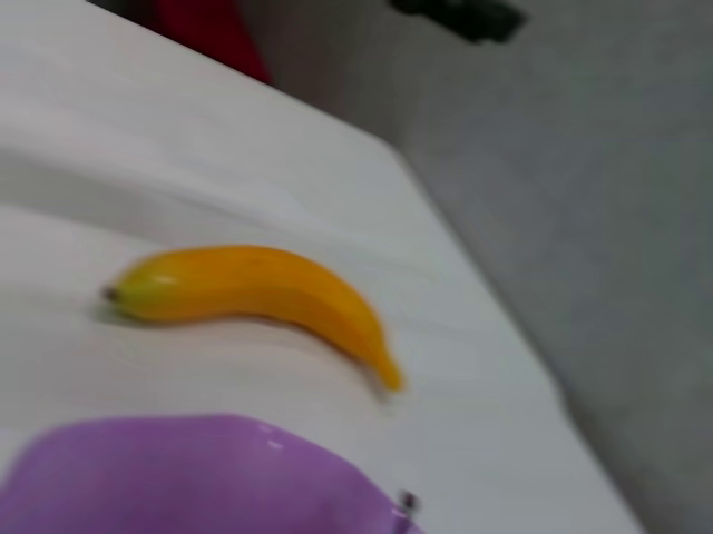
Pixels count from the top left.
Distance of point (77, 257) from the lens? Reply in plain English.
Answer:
About 38.4 centimeters.
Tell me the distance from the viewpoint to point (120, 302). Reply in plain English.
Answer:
Its depth is about 34.4 centimeters.
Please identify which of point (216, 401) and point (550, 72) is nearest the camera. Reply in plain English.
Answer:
Point (216, 401) is closer.
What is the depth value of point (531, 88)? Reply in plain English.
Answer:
75.0 centimeters, roughly.
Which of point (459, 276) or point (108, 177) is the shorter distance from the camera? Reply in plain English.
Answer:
Point (108, 177).
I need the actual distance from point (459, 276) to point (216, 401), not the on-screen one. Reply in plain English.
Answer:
~37.8 centimeters
